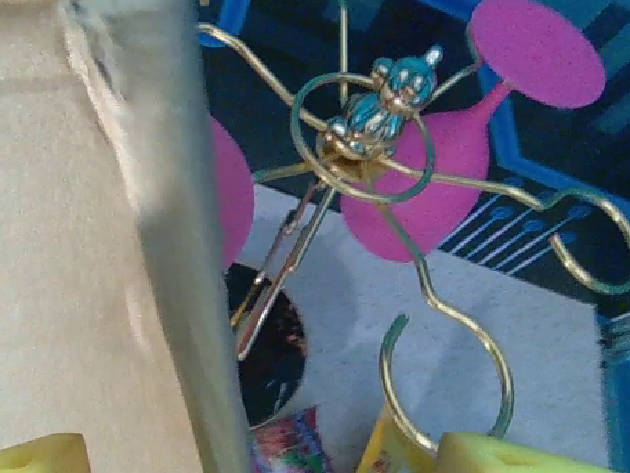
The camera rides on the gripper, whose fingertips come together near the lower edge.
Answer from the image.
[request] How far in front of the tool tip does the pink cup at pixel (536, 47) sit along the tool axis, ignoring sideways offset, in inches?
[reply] roughly 8.8 inches
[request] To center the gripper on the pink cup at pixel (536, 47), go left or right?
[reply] right
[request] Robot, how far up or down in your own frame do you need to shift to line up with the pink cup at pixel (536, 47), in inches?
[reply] up 1.9 inches
